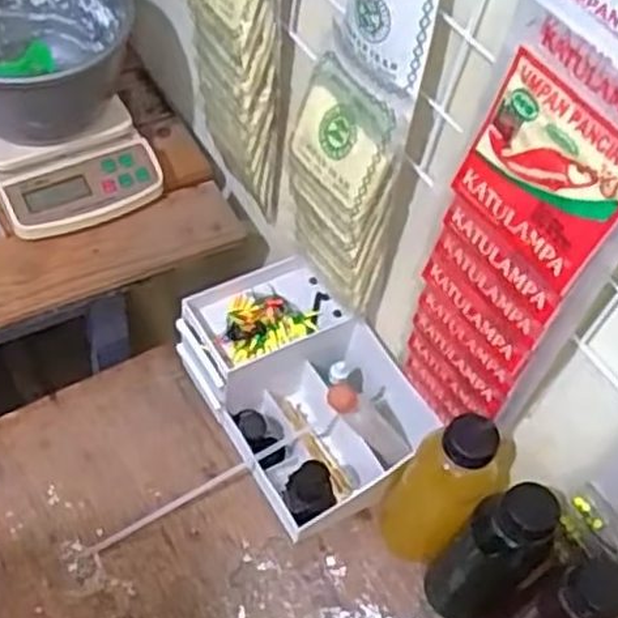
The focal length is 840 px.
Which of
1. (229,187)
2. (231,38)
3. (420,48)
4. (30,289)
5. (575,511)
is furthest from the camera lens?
(229,187)

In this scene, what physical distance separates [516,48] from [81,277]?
47.5cm

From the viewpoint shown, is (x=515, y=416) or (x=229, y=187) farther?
(x=229, y=187)

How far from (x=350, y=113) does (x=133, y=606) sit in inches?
17.35

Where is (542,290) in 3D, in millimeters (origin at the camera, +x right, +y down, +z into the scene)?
(139, -10, 519)

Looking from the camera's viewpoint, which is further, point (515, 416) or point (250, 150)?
point (250, 150)

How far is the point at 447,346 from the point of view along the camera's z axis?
651 mm

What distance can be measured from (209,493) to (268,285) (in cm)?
20.7

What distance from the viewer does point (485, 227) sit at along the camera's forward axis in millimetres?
533

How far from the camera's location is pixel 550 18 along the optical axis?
0.452m

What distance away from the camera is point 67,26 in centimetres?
88.6

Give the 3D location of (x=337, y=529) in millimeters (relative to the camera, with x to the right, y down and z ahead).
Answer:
(27, 205, 769)

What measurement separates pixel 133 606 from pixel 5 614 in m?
0.108

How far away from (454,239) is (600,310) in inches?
4.02

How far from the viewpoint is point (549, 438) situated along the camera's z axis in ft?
2.106

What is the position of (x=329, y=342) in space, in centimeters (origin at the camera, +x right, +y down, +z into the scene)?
(1.9, 3.2, 79.0)

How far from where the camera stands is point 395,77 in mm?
576

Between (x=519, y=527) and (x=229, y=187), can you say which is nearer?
(x=519, y=527)

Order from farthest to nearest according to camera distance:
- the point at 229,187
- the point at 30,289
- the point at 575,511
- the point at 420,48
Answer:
the point at 229,187 → the point at 30,289 → the point at 575,511 → the point at 420,48

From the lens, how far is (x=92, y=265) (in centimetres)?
80.8

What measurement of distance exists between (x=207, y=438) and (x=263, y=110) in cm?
30.6

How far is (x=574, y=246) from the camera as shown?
48.4cm

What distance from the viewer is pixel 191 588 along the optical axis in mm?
716
